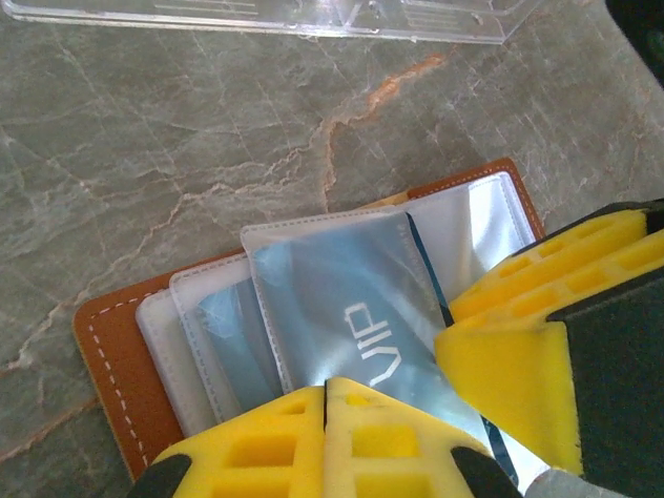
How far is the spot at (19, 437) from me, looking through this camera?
78 millimeters
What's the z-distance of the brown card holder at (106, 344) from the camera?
87 millimeters
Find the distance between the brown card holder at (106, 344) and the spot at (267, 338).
34 millimeters
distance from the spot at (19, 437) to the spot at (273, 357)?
51 millimeters
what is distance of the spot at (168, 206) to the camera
103 millimeters
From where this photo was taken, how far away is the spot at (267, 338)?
97 millimeters
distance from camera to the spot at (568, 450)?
86 millimeters
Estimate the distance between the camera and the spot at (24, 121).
92 millimeters
